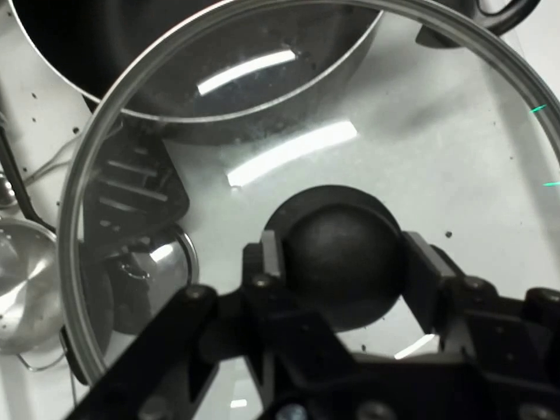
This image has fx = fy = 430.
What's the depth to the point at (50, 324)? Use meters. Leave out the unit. 0.321
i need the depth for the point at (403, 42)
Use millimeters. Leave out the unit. 362
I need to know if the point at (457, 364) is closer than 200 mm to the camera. yes
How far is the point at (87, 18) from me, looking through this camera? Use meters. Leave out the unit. 0.355
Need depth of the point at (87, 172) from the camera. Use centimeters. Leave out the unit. 21.0
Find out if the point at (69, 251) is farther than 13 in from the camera no
